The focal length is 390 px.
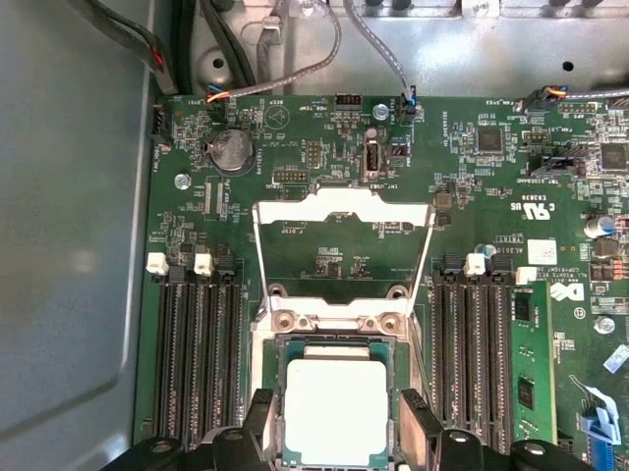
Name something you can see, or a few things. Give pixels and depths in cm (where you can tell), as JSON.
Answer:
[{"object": "cpu cover", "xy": [344, 205]}, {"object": "green motherboard", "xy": [491, 196], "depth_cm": 18.1}]

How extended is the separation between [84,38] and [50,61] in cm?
2.3

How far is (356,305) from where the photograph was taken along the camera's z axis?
169 mm

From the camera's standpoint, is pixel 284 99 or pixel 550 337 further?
pixel 284 99

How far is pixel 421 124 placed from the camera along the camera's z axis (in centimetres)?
18.6

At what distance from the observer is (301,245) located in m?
0.181

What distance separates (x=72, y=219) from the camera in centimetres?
13.5

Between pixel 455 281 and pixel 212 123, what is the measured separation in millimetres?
135

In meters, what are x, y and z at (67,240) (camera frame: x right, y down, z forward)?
(-0.085, 0.000, 0.133)

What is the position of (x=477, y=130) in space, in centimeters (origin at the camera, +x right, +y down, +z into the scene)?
(7.8, -5.2, 18.5)

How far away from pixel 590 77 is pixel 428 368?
6.80 inches

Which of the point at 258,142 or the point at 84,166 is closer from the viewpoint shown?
the point at 84,166

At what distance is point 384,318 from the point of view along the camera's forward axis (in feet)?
0.558

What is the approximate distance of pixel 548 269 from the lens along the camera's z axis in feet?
0.580

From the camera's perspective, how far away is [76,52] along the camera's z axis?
0.443 feet

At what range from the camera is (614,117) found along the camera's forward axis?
0.184 metres

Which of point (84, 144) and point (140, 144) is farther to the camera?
point (140, 144)

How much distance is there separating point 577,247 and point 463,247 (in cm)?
5.2
